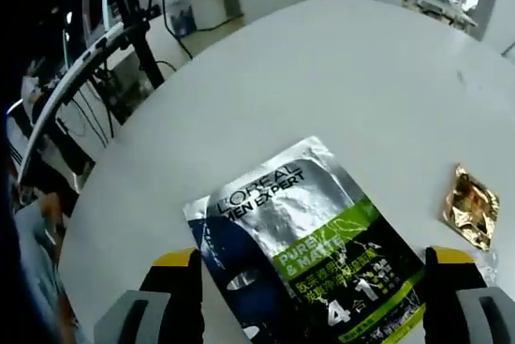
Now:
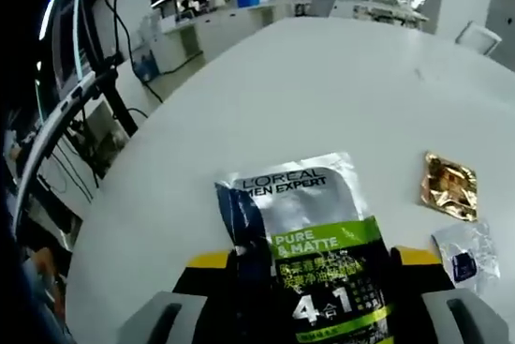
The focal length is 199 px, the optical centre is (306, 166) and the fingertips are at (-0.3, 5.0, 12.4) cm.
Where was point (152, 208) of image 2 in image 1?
[157, 169]
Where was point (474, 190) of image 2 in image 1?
[494, 218]
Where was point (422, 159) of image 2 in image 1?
[452, 172]
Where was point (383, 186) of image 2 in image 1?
[406, 192]
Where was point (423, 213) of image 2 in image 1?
[441, 230]
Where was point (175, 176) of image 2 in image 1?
[186, 139]
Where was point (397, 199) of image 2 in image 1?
[419, 211]
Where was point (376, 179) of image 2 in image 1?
[401, 183]
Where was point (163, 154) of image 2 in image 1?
[178, 114]
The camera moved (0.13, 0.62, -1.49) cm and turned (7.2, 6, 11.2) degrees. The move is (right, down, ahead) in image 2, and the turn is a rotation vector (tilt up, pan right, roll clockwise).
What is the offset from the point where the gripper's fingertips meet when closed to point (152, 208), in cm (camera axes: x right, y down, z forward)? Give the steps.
In image 1: (157, 169)
Lens distortion: too large to triangulate
Depth by eye ~ 14.5 cm
Right of the camera ~ -15.0 cm
Down from the camera ~ 4.1 cm
Offset = (right, down, depth) - fingertips = (-15.0, 4.1, 14.5) - (-0.3, 5.0, 12.4) = (-14.7, -0.9, 2.1) cm
Would closing now pinch that exact spot? no
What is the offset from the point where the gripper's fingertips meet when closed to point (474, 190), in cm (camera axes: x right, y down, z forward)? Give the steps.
In image 1: (494, 218)
Lens distortion: too large to triangulate
Depth by eye ~ 14.0 cm
Right of the camera ~ 16.2 cm
Down from the camera ~ 2.4 cm
Offset = (right, down, depth) - fingertips = (16.2, 2.4, 14.0) - (-0.3, 5.0, 12.4) = (16.5, -2.6, 1.6) cm
Would closing now pinch that exact spot? no
